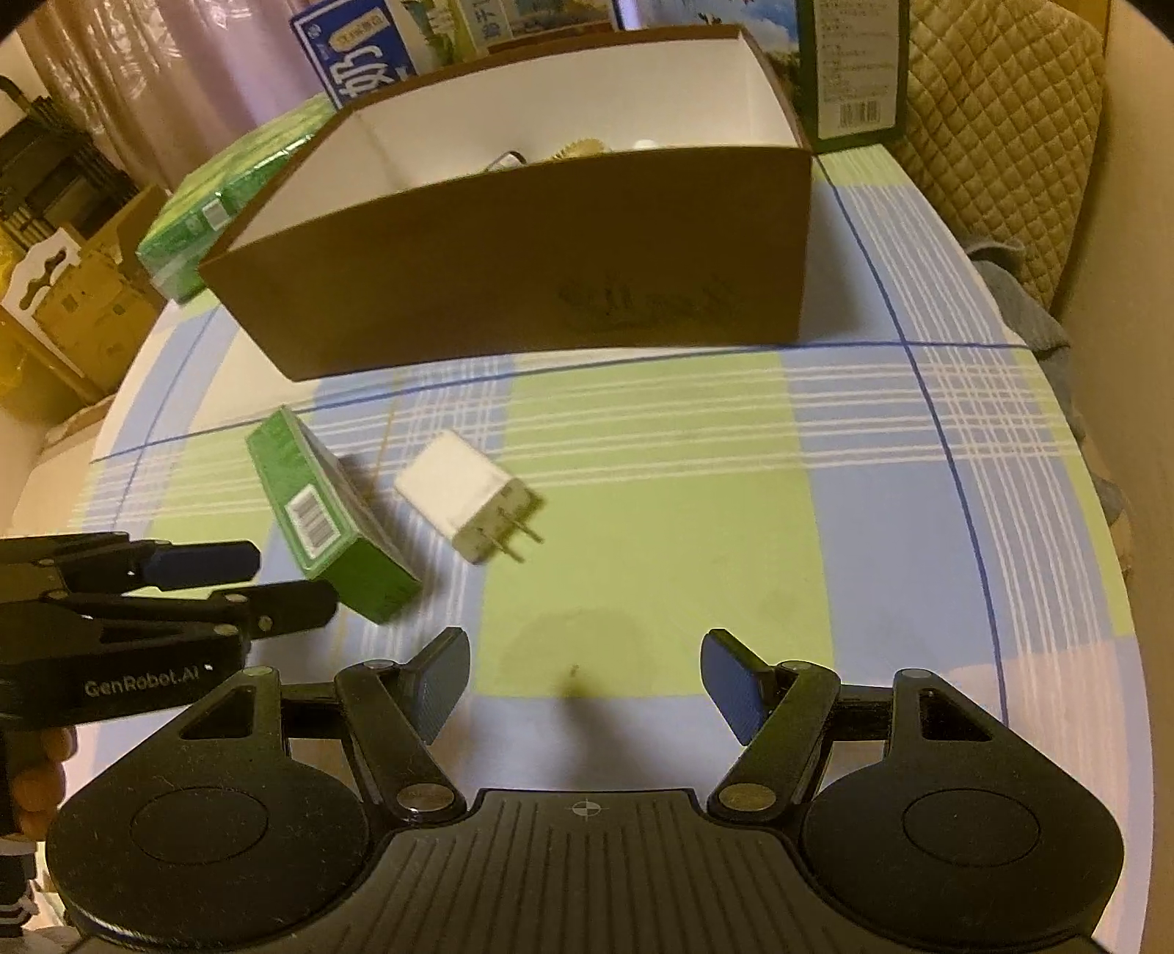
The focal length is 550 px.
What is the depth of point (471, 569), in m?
0.250
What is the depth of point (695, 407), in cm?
26.6
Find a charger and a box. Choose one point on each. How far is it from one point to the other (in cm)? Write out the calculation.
Charger: at (454, 485), depth ≈ 24.4 cm
Box: at (376, 253), depth ≈ 24.3 cm
Offset across the image ≈ 12.8 cm
Depth offset = 24.4 − 24.3 = 0.1 cm
Total distance = √(offset across the image² + depth offset²) = √(12.8² + 0.1²) = 12.8 cm
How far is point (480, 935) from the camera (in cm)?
3.7
